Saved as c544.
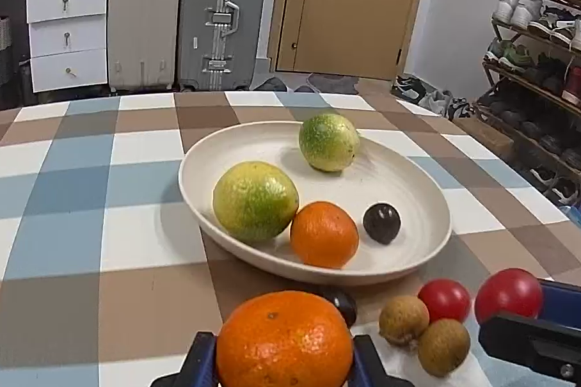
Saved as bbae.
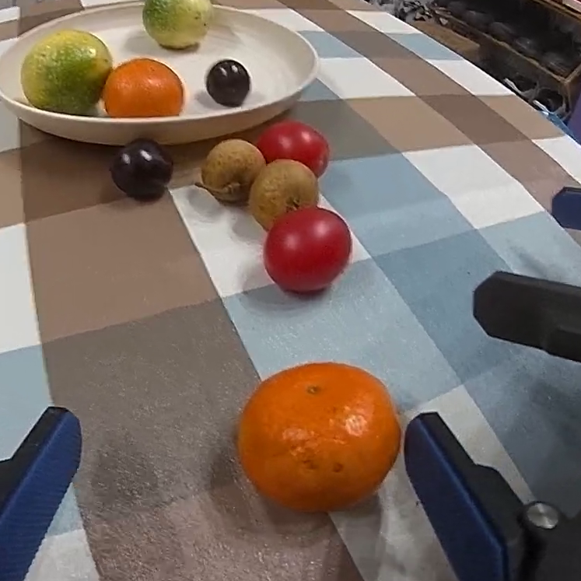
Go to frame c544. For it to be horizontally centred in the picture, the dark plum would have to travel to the left.
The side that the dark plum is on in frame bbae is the left.
